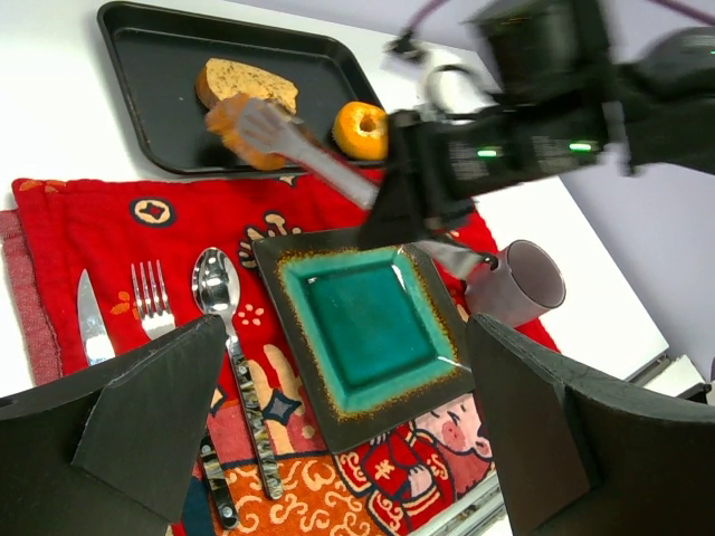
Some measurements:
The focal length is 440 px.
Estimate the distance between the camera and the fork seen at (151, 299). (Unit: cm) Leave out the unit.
35.3

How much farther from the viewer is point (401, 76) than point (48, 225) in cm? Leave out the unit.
39.6

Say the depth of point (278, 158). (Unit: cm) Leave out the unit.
42.0

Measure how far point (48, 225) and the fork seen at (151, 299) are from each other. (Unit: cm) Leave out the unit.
9.7

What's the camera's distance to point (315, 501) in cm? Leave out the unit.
34.5

